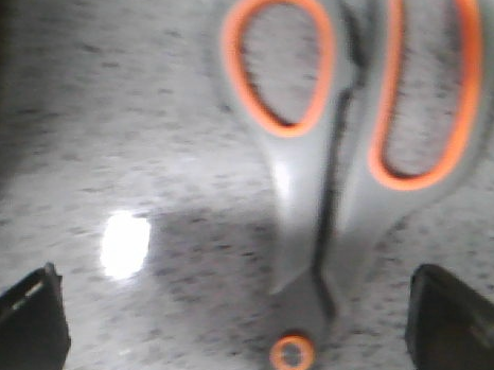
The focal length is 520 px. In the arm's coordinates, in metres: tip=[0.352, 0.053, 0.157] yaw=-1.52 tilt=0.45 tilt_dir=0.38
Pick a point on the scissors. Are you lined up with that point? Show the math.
Scissors: pixel (328, 236)
Where the gripper would land: (264, 273)
Gap right in the picture ≈ 0.020 m
Gap up in the picture ≈ 0.012 m
Picture right, in the arm's axes = (cos(yaw), sin(yaw)) = (cos(-1.52), sin(-1.52)) = (0.051, -0.999)
Picture up, in the arm's axes = (-sin(yaw), cos(yaw)) = (0.999, 0.051)
Move = gap right * picture right + gap up * picture up = 0.020 * (0.051, -0.999) + 0.012 * (0.999, 0.051) = (0.013, -0.019) m
Goal = tip + move = (0.352, 0.053) + (0.013, -0.019) = (0.365, 0.034) m
Length of the move = sqrt(0.013^2 + (-0.019)^2) = 0.023 m
Lined up (within 0.02 m)? 0.023 >= 0.02, so no
